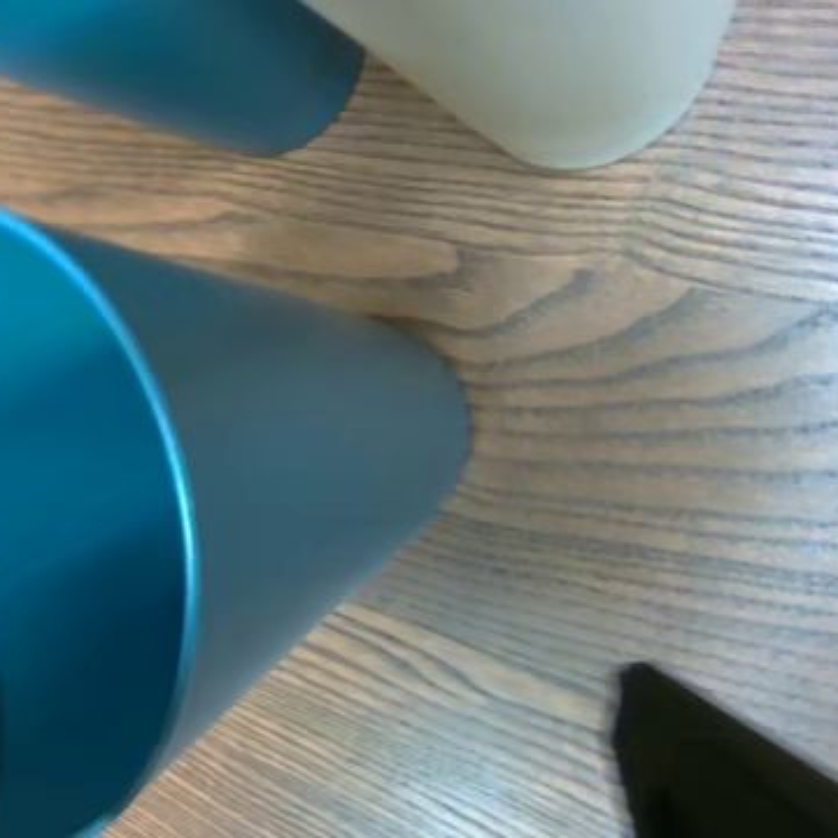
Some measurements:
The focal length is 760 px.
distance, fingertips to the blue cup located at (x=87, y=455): 0.105 meters
